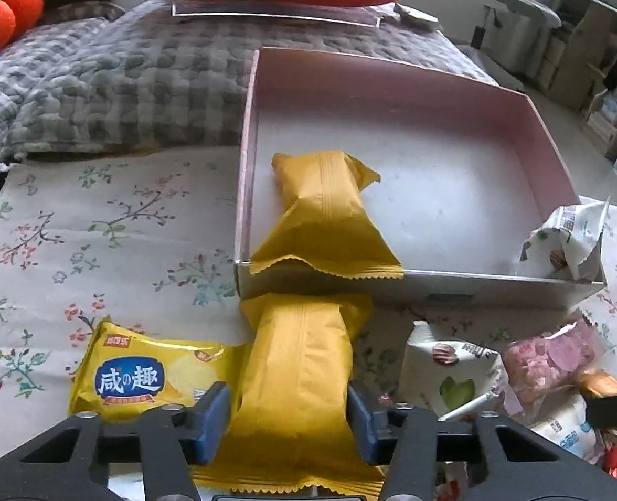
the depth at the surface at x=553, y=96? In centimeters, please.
The depth is 181.8 centimeters.
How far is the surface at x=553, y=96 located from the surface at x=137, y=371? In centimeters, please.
~243.3 centimeters
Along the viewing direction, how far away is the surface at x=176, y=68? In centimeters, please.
That's 30.3 centimeters.
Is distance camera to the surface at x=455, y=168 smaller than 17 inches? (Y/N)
Y
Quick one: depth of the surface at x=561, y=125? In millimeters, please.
Its depth is about 1563 millimeters.
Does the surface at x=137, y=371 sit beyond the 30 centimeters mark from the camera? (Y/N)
N
